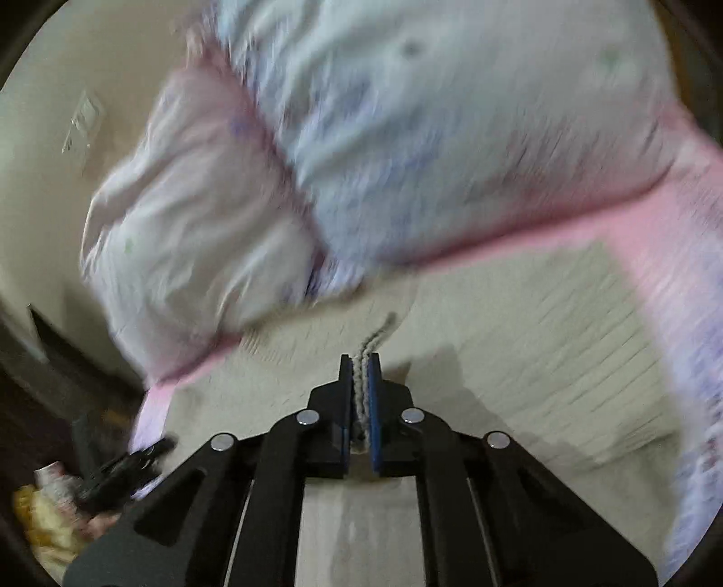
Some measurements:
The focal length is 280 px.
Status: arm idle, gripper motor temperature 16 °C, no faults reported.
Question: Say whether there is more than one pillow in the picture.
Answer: Yes, there are two.

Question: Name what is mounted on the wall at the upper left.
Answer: A light switch or outlet plate

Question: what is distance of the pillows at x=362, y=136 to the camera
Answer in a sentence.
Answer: I'd estimate 15.7 cm.

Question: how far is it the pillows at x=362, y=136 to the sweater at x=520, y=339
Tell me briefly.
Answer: Straight line: 15.3 cm.

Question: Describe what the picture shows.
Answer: A dark gripper points toward a cream knitted garment laid out on a bed with a pink and purple cover and two pale pillows behind it.

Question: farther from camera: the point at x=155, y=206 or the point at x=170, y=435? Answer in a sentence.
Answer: The point at x=170, y=435 is the more distant one.

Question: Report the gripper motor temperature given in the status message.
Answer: 16 °C

